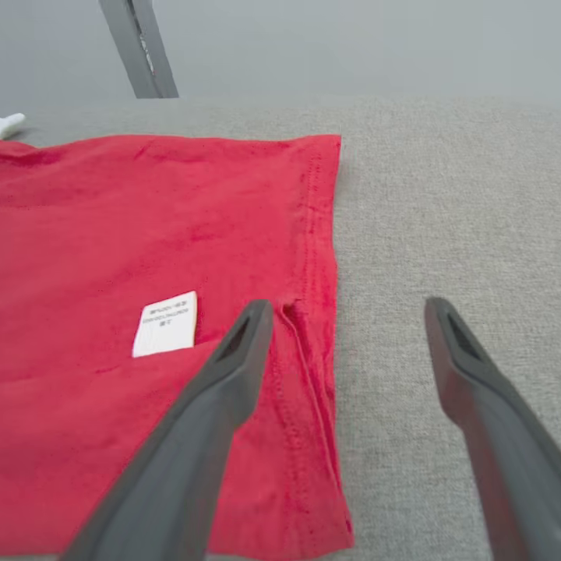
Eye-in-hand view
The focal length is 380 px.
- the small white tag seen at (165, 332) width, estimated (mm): 28
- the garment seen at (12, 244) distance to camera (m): 0.218
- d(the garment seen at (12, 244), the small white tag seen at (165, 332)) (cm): 12.7
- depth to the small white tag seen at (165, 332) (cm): 17.3
